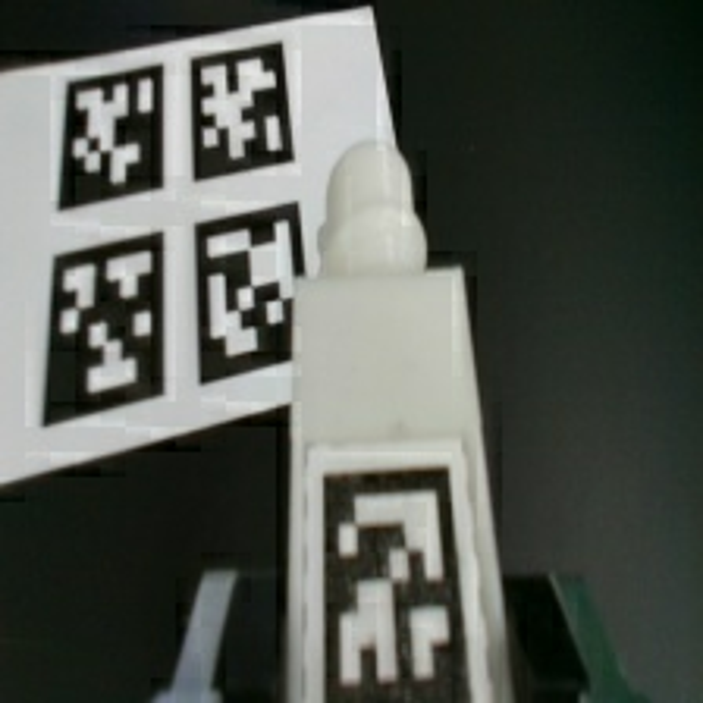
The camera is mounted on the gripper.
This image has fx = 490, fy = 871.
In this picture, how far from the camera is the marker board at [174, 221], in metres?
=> 0.226 metres
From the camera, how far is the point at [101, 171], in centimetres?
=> 23.4 centimetres
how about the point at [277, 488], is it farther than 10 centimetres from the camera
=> Yes
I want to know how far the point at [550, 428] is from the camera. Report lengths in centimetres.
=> 20.1 centimetres
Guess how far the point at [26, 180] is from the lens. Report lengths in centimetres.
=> 23.2 centimetres
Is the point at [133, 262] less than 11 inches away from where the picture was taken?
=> Yes
